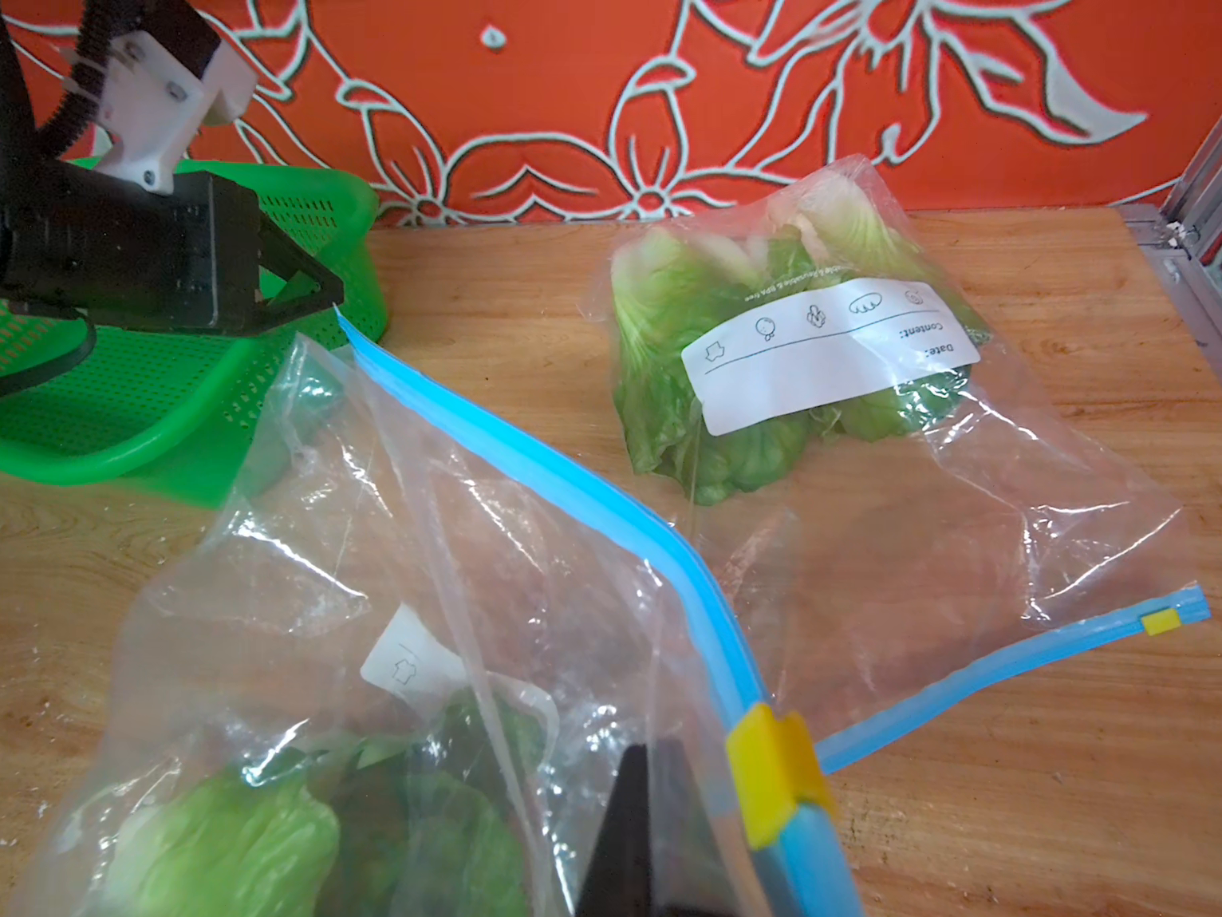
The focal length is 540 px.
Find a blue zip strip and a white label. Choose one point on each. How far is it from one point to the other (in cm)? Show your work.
Blue zip strip: pixel (1073, 640), depth ≈ 26.2 cm
White label: pixel (844, 341), depth ≈ 27.1 cm
Difference across the image ≈ 17.6 cm
Depth difference = 27.1 − 26.2 = 0.9 cm
Total distance = √(difference across the image² + depth difference²) = √(17.6² + 0.9²) = 17.6 cm
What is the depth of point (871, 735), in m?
0.251
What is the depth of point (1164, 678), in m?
0.252
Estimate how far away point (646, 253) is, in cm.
32.4
